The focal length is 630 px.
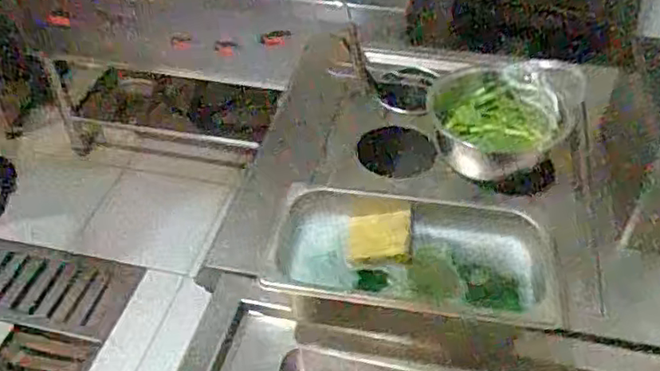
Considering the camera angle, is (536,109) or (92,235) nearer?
(536,109)

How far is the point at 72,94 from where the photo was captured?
77.97 inches

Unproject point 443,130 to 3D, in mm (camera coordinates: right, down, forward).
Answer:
(180, -88, 1006)

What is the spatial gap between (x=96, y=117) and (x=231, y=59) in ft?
1.954

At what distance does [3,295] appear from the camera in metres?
1.808

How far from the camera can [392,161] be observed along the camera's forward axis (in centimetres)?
103.8

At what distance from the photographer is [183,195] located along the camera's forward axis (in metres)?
2.125

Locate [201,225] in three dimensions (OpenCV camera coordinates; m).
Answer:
(-0.431, 0.135, 2.126)

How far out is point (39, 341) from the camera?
5.581ft

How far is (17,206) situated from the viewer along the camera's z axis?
6.720ft

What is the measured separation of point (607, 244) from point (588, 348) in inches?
6.40

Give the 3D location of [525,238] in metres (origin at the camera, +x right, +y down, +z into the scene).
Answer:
(0.239, 0.065, 0.773)

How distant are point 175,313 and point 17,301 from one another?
44.9cm

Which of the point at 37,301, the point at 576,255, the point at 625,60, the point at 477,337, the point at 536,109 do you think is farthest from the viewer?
the point at 37,301

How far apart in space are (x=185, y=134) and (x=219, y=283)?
1297mm

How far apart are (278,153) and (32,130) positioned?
0.799m

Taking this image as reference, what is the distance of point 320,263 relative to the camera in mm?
762

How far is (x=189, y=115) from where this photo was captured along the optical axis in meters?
1.904

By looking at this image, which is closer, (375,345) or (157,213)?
(375,345)

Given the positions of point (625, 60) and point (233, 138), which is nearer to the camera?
point (625, 60)

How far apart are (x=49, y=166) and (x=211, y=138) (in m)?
0.567

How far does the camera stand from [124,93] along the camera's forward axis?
6.337ft

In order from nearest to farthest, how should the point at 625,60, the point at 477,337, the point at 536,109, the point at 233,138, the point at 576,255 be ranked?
the point at 477,337, the point at 576,255, the point at 536,109, the point at 625,60, the point at 233,138
